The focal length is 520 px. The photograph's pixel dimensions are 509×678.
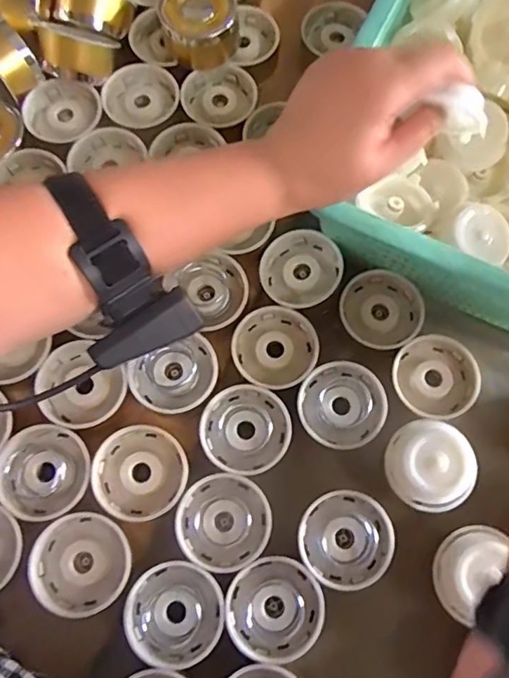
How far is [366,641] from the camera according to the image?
0.378m

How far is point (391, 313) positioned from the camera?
1.376 ft

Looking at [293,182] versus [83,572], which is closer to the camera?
[293,182]

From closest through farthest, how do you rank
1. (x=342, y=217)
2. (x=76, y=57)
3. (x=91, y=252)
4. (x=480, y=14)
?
(x=91, y=252) < (x=342, y=217) < (x=480, y=14) < (x=76, y=57)

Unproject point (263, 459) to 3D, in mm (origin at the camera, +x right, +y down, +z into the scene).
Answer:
(7, 92, 393)

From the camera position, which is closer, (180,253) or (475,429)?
(180,253)

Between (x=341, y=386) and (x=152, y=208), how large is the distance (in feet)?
0.651

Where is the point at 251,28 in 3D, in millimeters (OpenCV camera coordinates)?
(-2, -295, 513)

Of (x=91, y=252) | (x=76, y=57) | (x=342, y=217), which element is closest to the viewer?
(x=91, y=252)

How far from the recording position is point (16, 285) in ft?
0.909

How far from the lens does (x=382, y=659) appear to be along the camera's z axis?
0.367 m

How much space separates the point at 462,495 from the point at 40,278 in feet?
1.013

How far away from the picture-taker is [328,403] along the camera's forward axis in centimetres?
40.1

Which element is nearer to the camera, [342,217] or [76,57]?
[342,217]

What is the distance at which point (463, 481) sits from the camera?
359 mm

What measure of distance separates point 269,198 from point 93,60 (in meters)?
0.262

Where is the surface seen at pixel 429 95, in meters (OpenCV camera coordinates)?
(0.099, -0.138, 0.300)

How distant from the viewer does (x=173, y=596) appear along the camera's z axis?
360 millimetres

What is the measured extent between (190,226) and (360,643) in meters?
0.324

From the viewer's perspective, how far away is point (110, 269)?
29.8 centimetres

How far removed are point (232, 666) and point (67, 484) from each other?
175 mm

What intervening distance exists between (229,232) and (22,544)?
0.854 ft

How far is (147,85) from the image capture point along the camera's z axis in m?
0.499
